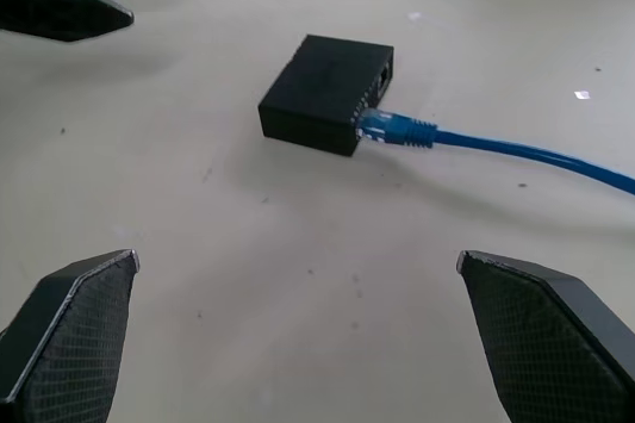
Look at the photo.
| viewer distance to the small black box (mm) | 214 |
| width of the small black box in scene (mm) | 47 |
